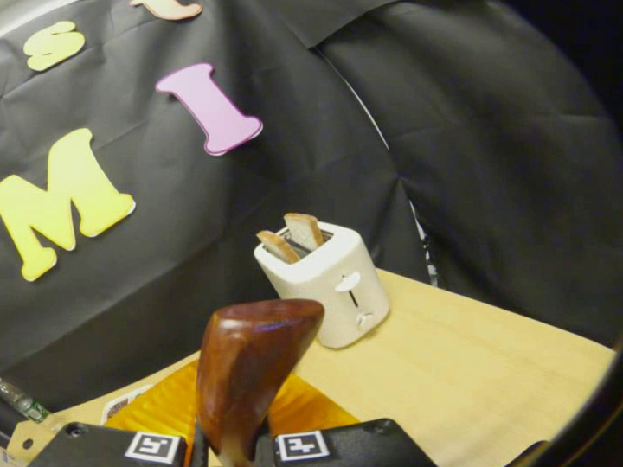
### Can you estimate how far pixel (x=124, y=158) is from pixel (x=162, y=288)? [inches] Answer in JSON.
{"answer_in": 14.6}

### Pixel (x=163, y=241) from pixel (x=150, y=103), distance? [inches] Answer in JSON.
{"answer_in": 16.5}

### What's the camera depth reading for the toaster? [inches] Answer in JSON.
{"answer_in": 13.1}

